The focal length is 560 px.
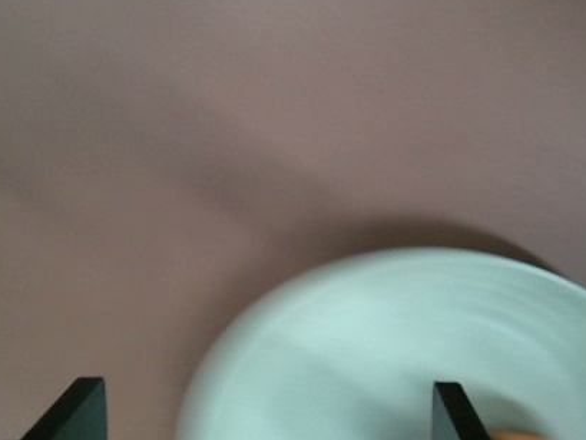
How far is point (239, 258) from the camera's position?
26.8 cm

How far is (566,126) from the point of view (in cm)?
23.3

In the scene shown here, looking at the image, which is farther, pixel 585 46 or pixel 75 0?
pixel 75 0

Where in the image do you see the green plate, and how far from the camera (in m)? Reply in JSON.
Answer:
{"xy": [393, 361], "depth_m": 0.265}

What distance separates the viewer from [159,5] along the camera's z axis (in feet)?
0.80

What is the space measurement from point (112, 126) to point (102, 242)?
0.06 metres

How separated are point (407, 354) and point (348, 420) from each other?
0.05 metres

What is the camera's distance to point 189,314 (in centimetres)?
27.9

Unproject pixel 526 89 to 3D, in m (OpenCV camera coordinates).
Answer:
(0.100, -0.056, 0.231)

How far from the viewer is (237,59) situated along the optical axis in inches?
9.61

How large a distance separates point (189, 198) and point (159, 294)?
52mm

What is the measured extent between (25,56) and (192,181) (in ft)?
0.32

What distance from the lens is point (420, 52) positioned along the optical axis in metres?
0.23

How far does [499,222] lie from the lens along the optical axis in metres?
0.25

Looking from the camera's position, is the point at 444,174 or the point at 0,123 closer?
the point at 444,174

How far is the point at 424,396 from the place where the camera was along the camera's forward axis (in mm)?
268

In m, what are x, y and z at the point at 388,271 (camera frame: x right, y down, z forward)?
(0.042, 0.022, 0.244)

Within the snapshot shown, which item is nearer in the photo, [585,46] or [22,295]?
[585,46]
